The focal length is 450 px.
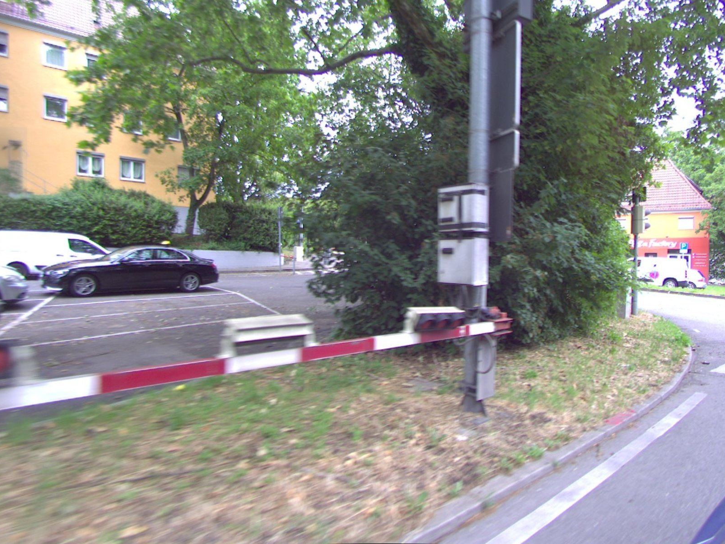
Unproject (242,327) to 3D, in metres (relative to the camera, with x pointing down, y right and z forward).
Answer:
(1.03, -2.32, 8.87)

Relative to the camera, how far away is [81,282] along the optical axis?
12.9 m

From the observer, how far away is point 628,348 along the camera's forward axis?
709cm

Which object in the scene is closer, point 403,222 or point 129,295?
point 403,222

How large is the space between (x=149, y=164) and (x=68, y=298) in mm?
17483

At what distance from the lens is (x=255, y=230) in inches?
1058

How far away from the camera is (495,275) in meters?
6.47

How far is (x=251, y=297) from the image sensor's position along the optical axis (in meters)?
13.9

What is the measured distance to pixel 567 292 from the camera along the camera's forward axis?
24.6ft

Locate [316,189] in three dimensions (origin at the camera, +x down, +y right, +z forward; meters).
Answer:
(-1.22, -0.70, 6.97)

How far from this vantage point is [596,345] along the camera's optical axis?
24.4 feet

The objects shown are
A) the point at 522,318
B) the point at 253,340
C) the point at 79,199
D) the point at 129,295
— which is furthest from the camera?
the point at 79,199

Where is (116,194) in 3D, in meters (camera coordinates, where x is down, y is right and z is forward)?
(-3.63, -11.93, 22.47)

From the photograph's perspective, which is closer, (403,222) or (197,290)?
(403,222)

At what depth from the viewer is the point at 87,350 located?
22.5ft

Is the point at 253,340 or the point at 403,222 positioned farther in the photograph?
the point at 253,340

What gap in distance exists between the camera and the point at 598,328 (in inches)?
324

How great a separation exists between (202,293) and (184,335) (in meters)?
7.19

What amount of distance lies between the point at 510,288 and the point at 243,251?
21716mm

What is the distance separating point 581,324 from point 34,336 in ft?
31.2

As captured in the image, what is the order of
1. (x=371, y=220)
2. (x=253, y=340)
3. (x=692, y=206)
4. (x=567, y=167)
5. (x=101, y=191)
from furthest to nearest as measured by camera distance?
(x=692, y=206)
(x=101, y=191)
(x=567, y=167)
(x=253, y=340)
(x=371, y=220)

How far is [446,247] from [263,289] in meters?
13.2

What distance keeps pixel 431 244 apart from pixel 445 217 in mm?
2175
